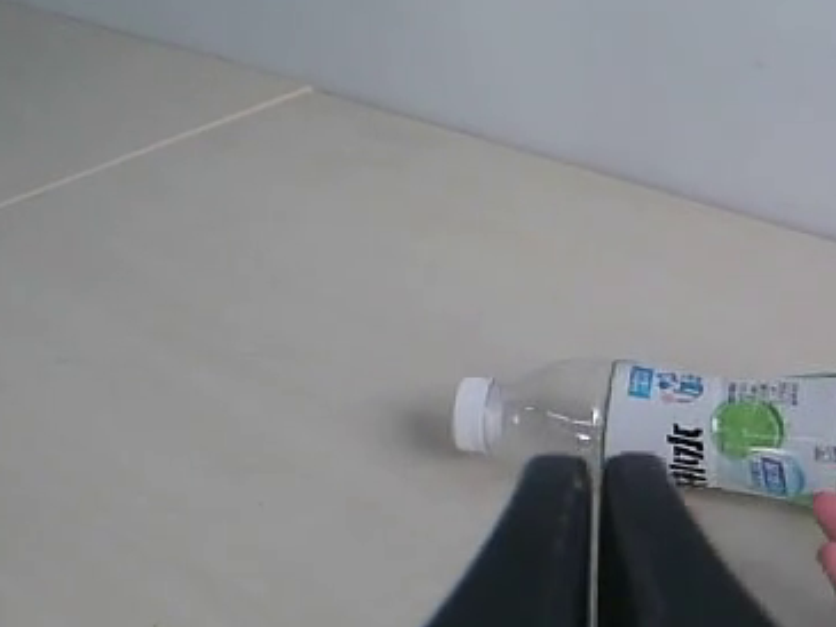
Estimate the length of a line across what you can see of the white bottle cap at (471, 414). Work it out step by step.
True size ~ 3.9 cm
Opposite edges: (470, 452), (473, 378)
Apparent size = sqrt((473 - 470)**2 + (452 - 378)**2) = 74 px
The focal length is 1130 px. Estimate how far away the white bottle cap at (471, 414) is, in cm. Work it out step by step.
Distance = focal length * true size / apparent size = 1130 * 3.9 / 74 = 59.6 cm
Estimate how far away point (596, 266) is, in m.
0.839
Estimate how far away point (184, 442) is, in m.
0.664
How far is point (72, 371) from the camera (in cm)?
73.3
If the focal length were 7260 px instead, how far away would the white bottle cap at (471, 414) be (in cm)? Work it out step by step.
Distance = focal length * true size / apparent size = 7260 * 3.9 / 74 = 382.6 cm
